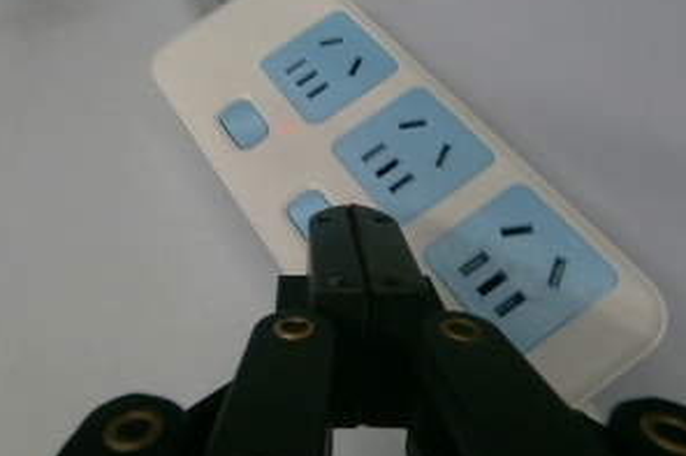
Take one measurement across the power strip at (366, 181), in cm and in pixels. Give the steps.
Physical span ≈ 16.3 cm
Endpoints: (200, 24), (591, 393)
Apparent span = √((591 − 200)² + (393 − 24)²) = 538 px
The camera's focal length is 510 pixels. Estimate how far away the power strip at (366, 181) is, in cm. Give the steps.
Distance = focal length × physical span / apparent span = 510 × 16.3 / 538 = 15.5 cm
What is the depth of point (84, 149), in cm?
20.6
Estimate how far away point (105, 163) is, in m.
0.200
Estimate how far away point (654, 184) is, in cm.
15.4
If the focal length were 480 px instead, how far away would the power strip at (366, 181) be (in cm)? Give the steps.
Distance = focal length × physical span / apparent span = 480 × 16.3 / 538 = 14.5 cm
